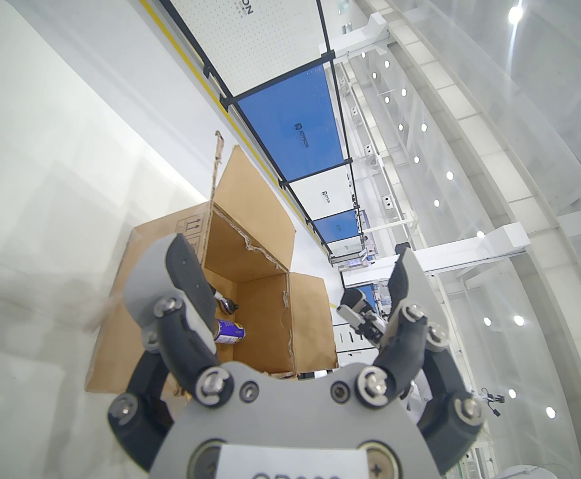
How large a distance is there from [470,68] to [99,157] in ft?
22.59

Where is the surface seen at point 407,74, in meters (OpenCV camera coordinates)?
(3.014, -4.515, 5.676)

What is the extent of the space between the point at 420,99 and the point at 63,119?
7397 mm

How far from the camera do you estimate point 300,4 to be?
1.57 metres

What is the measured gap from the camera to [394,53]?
5.79 m

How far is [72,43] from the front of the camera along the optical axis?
0.85 m

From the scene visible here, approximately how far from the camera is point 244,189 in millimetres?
381

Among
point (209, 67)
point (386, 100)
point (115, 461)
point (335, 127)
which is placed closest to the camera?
point (115, 461)

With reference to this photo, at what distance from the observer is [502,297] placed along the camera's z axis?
5013 mm

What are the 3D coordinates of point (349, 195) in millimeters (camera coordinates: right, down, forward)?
(947, -786, 3893)

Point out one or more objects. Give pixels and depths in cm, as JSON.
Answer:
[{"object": "blue spray can", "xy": [229, 331], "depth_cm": 44.2}, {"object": "brown cardboard box", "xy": [253, 204], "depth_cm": 40.6}, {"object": "wrench", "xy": [226, 305], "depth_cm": 49.3}]

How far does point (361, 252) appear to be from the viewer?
6.15 m

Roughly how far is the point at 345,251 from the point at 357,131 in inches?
150.06

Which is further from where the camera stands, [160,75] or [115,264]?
[160,75]

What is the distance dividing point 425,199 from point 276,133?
5.65 meters

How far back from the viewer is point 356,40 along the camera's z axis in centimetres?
520.3

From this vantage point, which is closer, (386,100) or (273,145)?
(273,145)

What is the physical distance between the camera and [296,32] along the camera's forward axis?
68.32 inches
